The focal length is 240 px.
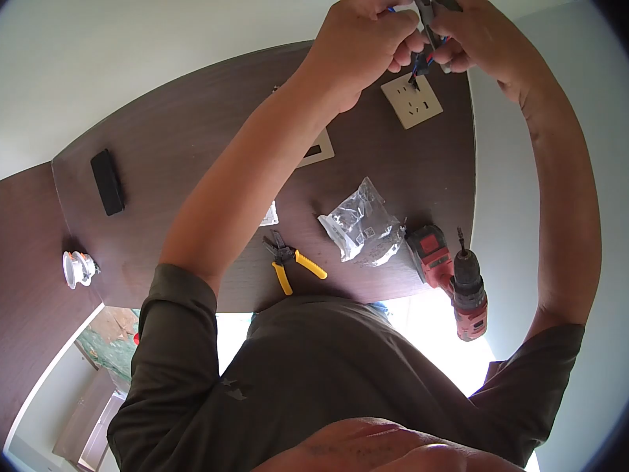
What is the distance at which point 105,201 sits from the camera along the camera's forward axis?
0.428 m

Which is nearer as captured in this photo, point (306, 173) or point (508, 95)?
point (508, 95)

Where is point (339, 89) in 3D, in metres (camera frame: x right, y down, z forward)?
(0.019, -0.103, 0.148)

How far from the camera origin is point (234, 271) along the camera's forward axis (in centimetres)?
54.2

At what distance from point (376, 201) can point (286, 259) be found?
22.2cm

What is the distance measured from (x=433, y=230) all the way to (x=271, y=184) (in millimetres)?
364

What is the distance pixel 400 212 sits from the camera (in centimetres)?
46.6

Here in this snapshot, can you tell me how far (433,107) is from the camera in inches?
13.43

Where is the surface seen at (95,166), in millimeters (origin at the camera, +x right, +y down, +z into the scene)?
(-540, -169, 390)

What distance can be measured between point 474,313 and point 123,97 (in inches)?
32.01

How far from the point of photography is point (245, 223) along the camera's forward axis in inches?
8.73

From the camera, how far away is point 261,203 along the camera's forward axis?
0.215 meters

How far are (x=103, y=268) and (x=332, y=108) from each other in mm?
832

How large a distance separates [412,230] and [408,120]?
0.228m

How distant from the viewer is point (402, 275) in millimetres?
522

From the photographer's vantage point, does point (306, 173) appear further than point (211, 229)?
Yes

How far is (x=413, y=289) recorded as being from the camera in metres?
0.542

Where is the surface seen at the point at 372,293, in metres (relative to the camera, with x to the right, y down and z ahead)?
(0.135, 0.133, 0.540)

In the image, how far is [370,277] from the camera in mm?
527

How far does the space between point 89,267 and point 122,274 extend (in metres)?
0.136

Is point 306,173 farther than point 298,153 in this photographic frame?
Yes
